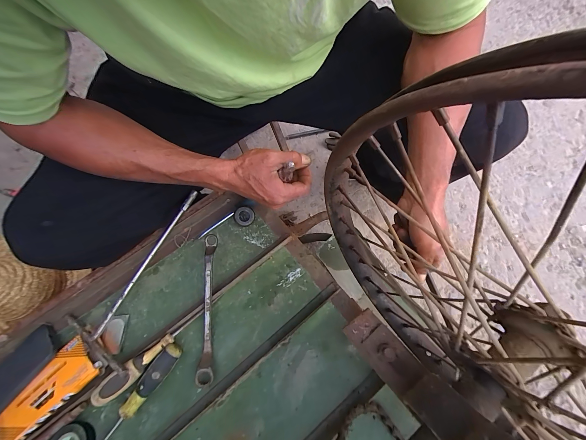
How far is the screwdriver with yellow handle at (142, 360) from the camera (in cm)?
37.4
